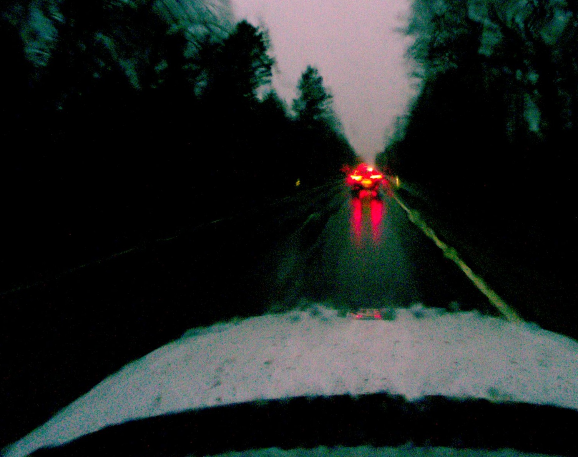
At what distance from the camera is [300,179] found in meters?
32.8

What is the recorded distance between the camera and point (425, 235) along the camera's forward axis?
8.71 meters

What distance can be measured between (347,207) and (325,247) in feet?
46.8

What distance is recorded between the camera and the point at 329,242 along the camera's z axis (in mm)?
8086

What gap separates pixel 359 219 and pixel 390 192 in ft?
7.85

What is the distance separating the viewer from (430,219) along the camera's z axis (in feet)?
36.2

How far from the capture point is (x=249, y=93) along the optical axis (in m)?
24.9

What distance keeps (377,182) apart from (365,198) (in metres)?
1.13

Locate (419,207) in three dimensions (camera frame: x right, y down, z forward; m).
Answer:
(5.13, -0.73, 14.24)

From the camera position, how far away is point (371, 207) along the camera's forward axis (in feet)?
69.8

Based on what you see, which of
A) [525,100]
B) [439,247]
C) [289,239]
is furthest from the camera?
[525,100]

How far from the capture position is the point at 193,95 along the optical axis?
25.3 metres

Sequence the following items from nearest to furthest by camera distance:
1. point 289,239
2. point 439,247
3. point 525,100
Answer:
point 439,247, point 289,239, point 525,100

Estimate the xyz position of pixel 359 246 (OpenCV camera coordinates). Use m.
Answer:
(1.38, 0.37, 7.32)

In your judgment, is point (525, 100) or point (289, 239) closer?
point (289, 239)

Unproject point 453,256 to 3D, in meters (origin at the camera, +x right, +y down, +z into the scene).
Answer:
(2.89, 0.52, 6.35)

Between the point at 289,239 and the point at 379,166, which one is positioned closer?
the point at 289,239

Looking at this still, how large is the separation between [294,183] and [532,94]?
19.9 metres

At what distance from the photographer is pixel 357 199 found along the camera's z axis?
21373 mm

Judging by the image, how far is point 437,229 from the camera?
30.2 ft

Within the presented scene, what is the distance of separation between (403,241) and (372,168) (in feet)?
45.6

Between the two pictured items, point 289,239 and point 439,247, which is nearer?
point 439,247

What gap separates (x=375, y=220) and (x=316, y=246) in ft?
46.9
